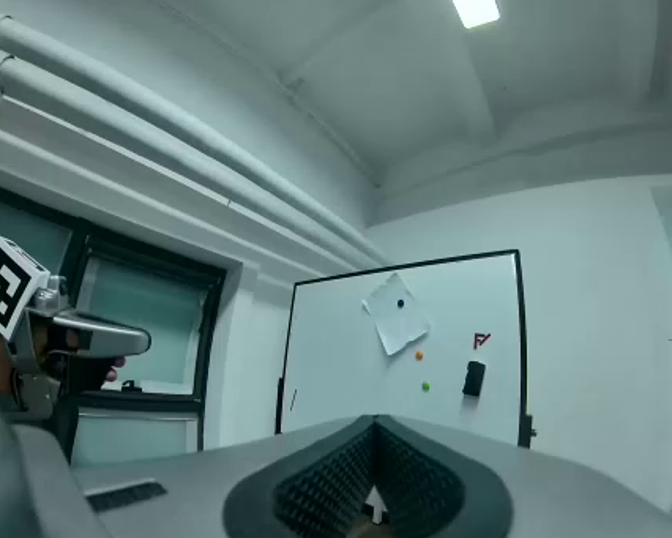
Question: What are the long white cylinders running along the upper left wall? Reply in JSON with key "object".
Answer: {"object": "pipes"}

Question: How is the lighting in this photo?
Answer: The room is dimly but evenly lit, with a bright ceiling light and a cool, greenish tint.

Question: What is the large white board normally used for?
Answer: Writing and drawing with markers

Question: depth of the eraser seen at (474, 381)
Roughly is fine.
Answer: Approx. 646 millimeters

